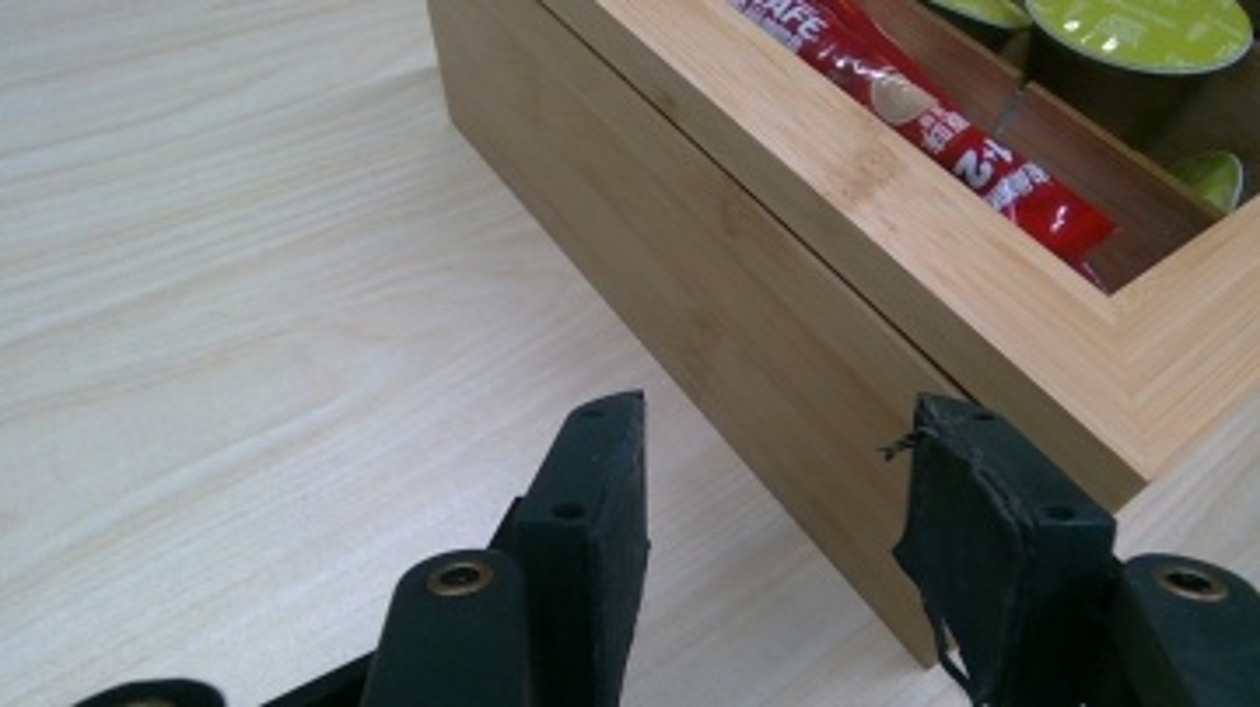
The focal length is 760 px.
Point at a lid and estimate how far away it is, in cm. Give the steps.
Location: (1156, 36)
Edge pixels: (1051, 36), (1251, 36)
Apparent size = 1251 - 1051 = 200 px
Actual size ≈ 4.9 cm
Depth = focal length · actual size / apparent size = 760 · 4.9 / 200 = 18.6 cm
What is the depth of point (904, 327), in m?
0.12
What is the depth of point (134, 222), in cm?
21.9
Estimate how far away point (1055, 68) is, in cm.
18.8
